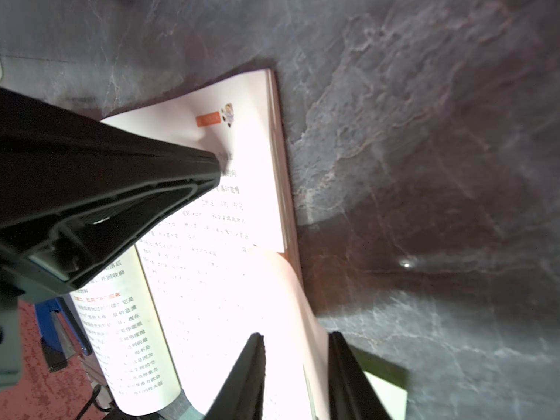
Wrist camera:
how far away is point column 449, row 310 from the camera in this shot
9.6 centimetres
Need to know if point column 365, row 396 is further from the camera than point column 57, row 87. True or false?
False
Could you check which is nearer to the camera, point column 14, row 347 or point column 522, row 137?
Point column 522, row 137
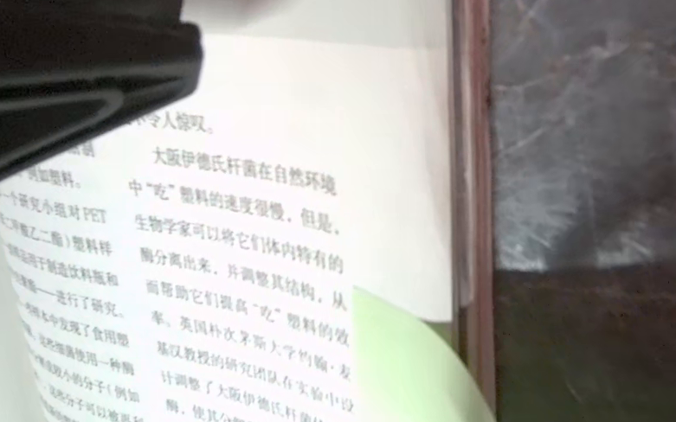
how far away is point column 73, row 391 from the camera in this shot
21.0 centimetres
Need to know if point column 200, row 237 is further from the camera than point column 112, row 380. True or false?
False
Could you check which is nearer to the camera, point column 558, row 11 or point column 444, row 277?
Point column 558, row 11
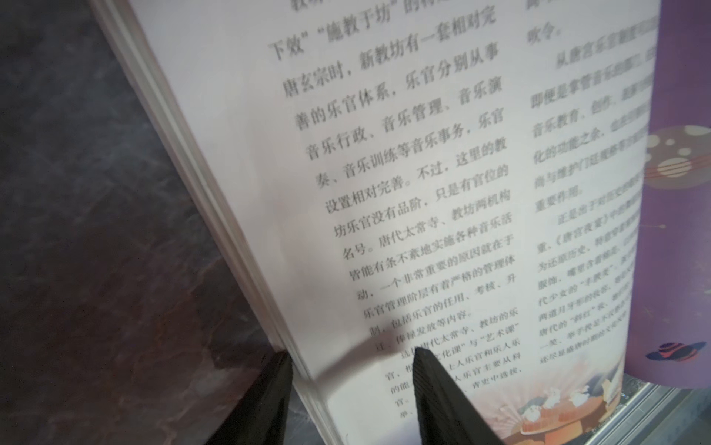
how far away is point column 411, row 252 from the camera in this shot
8.7 centimetres
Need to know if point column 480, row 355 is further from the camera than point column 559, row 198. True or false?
True
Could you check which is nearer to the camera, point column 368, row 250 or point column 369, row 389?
Point column 368, row 250
